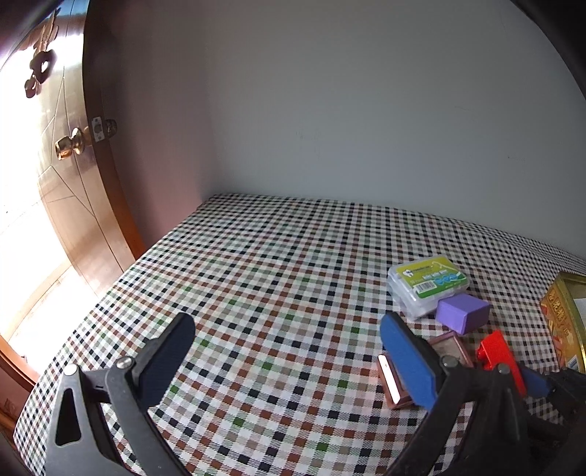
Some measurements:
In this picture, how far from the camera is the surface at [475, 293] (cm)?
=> 18.1 cm from the camera.
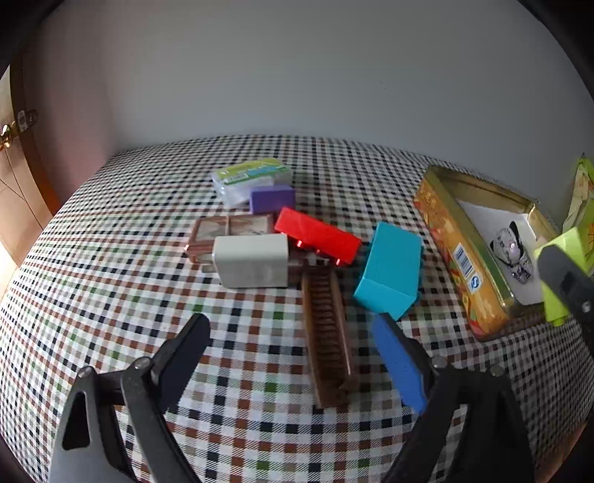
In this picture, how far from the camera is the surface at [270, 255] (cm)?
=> 13.9 cm from the camera.
